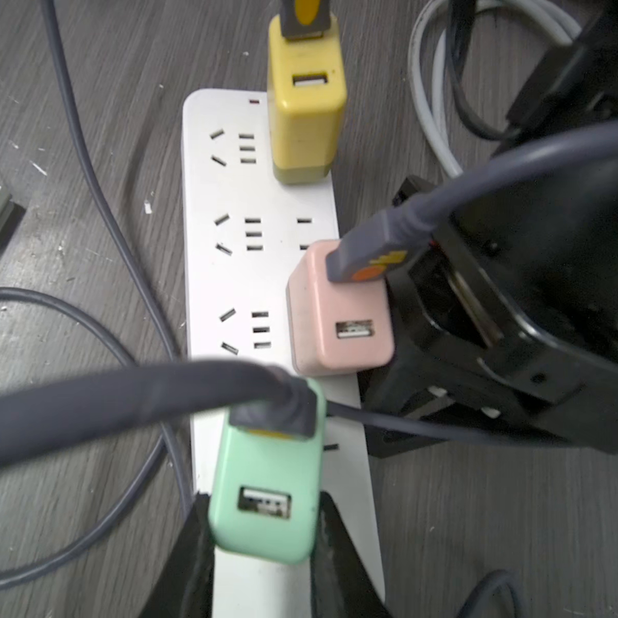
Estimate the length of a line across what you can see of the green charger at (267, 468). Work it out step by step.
Actual span ≈ 2.4 cm
Opposite edges: (216, 462), (321, 475)
Span in the image = √((321 − 216)² + (475 − 462)²) = 106 px
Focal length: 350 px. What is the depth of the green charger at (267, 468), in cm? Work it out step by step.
Distance = focal length × actual span ÷ span in the image = 350 × 2.4 ÷ 106 = 7.9 cm
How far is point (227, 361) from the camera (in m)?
0.05
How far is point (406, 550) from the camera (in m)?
0.17
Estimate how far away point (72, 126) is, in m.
0.18
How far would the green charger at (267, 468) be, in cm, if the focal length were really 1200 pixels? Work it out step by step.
Distance = focal length × actual span ÷ span in the image = 1200 × 2.4 ÷ 106 = 27.2 cm
